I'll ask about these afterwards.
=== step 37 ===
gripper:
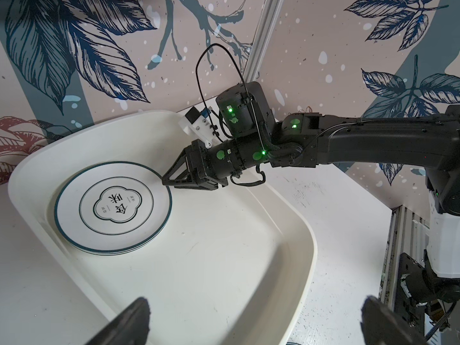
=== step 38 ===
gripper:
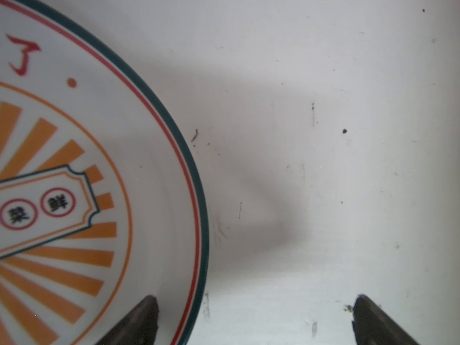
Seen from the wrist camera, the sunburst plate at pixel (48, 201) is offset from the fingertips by 9.0 centimeters to the left.
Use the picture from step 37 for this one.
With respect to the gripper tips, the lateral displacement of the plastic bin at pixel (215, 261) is 7.4 centimeters to the left.
